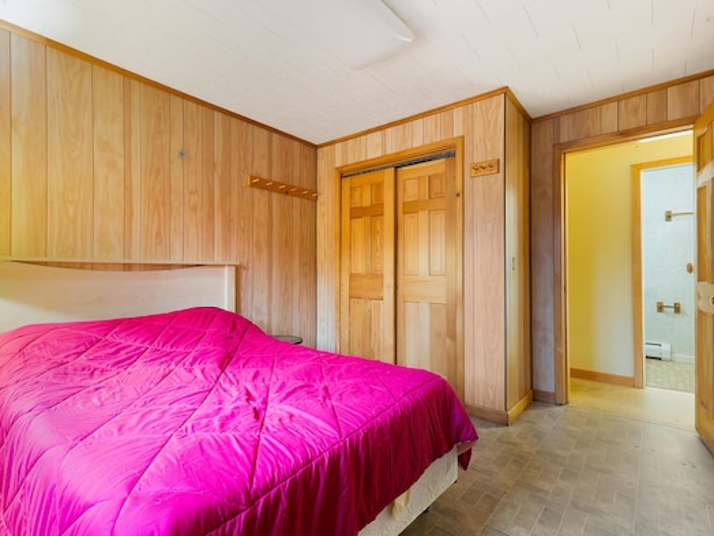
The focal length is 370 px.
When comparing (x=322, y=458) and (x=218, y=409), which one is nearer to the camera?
(x=322, y=458)

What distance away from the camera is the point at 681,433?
2716 mm

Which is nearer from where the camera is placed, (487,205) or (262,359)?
(262,359)

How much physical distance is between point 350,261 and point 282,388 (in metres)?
2.30

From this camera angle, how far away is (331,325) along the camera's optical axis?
381 centimetres

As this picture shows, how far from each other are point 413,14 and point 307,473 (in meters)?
2.20

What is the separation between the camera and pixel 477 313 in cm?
291

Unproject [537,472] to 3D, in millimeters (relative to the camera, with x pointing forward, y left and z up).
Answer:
(2130, -1001, -1147)

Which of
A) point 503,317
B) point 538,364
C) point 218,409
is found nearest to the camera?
point 218,409

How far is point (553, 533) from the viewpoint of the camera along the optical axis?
64.1 inches

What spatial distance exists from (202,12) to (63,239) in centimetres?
152

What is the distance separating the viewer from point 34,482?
2.94 feet

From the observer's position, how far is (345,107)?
3072 mm

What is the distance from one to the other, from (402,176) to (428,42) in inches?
50.8

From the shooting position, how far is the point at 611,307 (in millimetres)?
3986

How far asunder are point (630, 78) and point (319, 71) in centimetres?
218

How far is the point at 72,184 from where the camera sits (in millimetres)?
2119

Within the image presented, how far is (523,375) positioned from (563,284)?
853 millimetres

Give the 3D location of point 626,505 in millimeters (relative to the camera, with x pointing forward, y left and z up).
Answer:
(1852, -1279, -1137)

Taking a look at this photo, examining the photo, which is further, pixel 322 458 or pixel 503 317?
pixel 503 317

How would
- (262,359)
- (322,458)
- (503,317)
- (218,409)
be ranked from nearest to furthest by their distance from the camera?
(322,458), (218,409), (262,359), (503,317)

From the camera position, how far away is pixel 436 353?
3.19m

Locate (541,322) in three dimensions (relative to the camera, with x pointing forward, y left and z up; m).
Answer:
(3.36, -1.61, -0.48)
